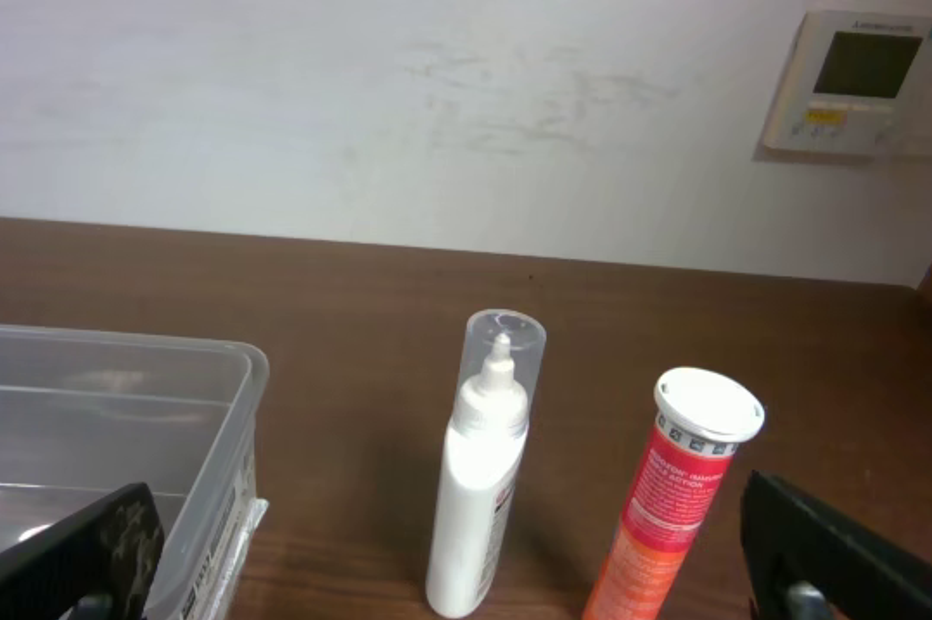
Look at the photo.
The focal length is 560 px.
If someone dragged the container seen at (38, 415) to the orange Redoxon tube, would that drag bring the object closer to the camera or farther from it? Closer.
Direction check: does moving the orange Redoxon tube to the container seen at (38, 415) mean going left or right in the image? Left.
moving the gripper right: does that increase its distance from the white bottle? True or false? False.
